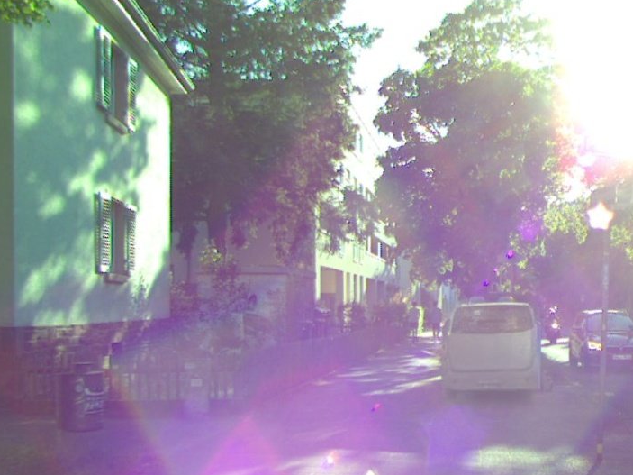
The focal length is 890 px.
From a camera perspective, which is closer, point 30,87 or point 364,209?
point 30,87

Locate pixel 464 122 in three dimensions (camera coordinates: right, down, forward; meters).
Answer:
(3.93, -2.91, 23.47)

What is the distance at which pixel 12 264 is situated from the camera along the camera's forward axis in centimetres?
1256

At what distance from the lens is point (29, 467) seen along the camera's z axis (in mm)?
7606

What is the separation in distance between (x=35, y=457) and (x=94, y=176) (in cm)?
930

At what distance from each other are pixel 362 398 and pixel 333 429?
3.98 metres

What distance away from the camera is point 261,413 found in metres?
12.3

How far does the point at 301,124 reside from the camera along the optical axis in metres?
32.8

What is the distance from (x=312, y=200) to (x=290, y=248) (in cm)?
230

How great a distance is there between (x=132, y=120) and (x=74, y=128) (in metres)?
3.61

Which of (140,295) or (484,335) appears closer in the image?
(484,335)

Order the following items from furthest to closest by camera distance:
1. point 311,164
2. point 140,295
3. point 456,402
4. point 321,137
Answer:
point 321,137 → point 311,164 → point 140,295 → point 456,402

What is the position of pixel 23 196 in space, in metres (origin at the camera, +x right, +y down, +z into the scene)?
(-3.89, -0.51, 13.01)

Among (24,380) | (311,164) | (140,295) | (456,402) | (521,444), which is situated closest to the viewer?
(521,444)

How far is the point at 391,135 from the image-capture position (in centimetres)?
2531

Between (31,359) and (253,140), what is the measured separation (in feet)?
71.1

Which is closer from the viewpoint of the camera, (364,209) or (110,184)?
(110,184)

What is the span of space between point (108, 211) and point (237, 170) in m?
15.1

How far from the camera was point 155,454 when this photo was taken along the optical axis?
874cm

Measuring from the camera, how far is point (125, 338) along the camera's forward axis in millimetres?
18053

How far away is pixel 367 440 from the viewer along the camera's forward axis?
9.62 meters

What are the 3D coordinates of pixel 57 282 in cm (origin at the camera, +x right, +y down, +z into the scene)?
(-383, 69, 1422)

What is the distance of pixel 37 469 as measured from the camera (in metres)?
7.56
